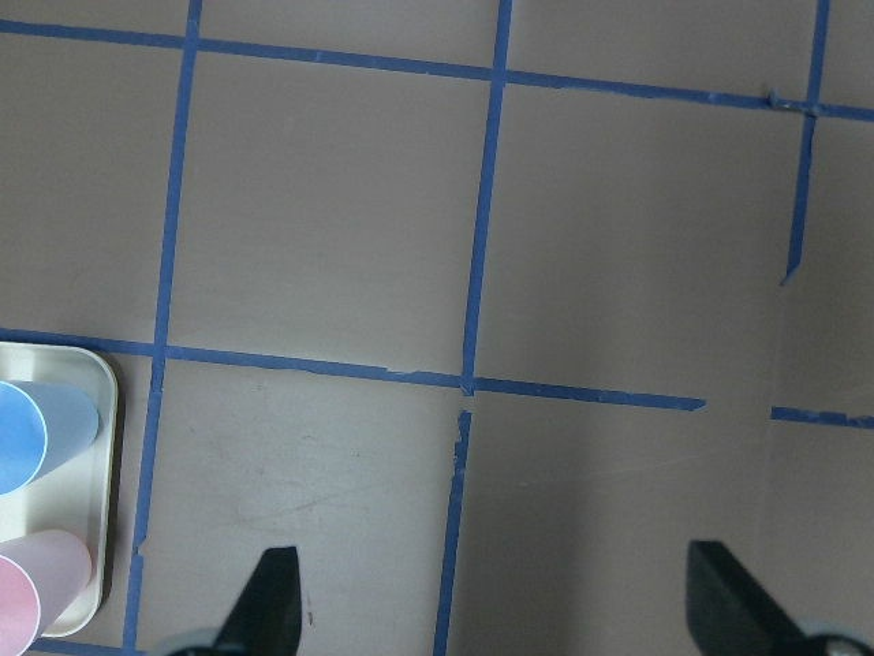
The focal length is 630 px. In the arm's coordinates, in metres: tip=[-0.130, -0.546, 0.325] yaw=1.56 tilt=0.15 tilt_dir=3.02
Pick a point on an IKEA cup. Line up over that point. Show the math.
IKEA cup: pixel (49, 420)
Going straight down, the gripper lands at: (454, 421)
Error right in the picture ≈ -0.266 m
Error up in the picture ≈ 0.015 m
Picture right, in the arm's axes = (cos(yaw), sin(yaw)) = (cos(1.56), sin(1.56)) = (0.011, 1.000)
Picture up, in the arm's axes = (-sin(yaw), cos(yaw)) = (-1.000, 0.011)
Move = error right × picture right + error up × picture up = -0.266 × (0.011, 1.000) + 0.015 × (-1.000, 0.011) = (-0.018, -0.266) m
Target = tip + move = (-0.130, -0.546) + (-0.018, -0.266) = (-0.148, -0.812) m
Distance to move = √((-0.018)² + (-0.266)²) = 0.267 m
Lined up already (within 0.02 m)? 0.267 ≥ 0.02, so no
